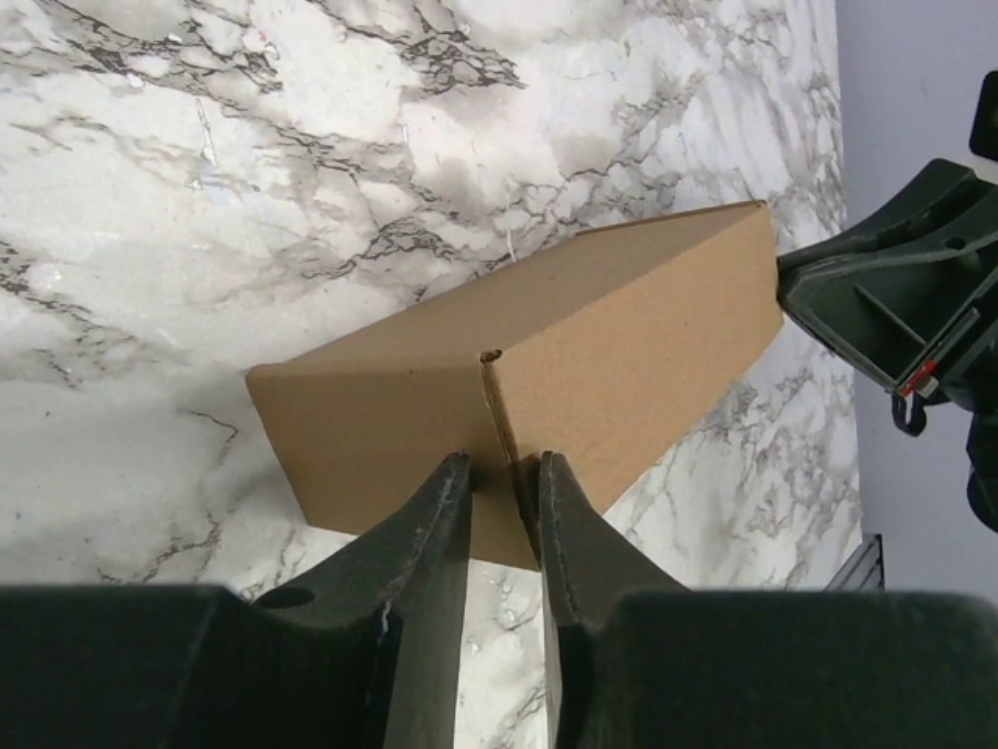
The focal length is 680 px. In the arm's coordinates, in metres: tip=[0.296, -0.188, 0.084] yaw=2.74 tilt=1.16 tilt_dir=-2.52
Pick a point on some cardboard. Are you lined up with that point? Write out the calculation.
Cardboard: pixel (574, 358)
Going straight down, the gripper lands at: (292, 449)
Gap right in the image: about 0.014 m
Gap up in the image: about 0.024 m
Image right, in the arm's axes = (cos(yaw), sin(yaw)) = (cos(2.74), sin(2.74)) = (-0.920, 0.391)
Image up, in the arm's axes = (-sin(yaw), cos(yaw)) = (-0.391, -0.920)
Move = gap right * image right + gap up * image up = 0.014 * (-0.920, 0.391) + 0.024 * (-0.391, -0.920) = (-0.022, -0.017) m
New position = tip + move = (0.296, -0.188) + (-0.022, -0.017) = (0.274, -0.205) m
Distance to move = sqrt((-0.022)^2 + (-0.017)^2) = 0.028 m
Lined up (within 0.02 m)? 0.028 >= 0.02, so no
